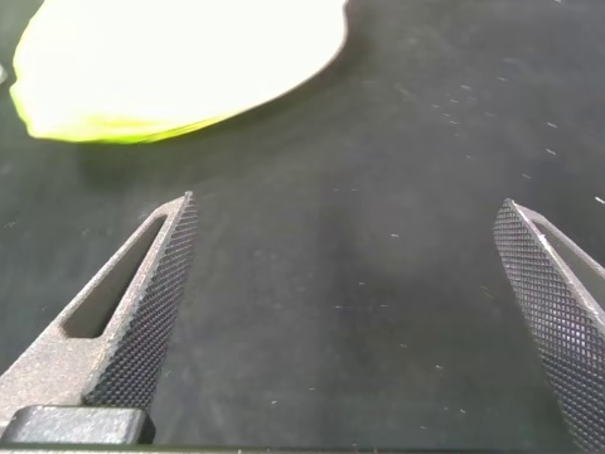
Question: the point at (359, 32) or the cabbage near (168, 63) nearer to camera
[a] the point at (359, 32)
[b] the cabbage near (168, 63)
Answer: b

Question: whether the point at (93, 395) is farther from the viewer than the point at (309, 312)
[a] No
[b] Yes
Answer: a

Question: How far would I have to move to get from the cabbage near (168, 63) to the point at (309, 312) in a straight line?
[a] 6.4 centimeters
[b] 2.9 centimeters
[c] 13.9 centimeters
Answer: c

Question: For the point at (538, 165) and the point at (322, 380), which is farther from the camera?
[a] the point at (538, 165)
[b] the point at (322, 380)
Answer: a

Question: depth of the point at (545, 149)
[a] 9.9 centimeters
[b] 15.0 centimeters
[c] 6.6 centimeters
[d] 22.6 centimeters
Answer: d

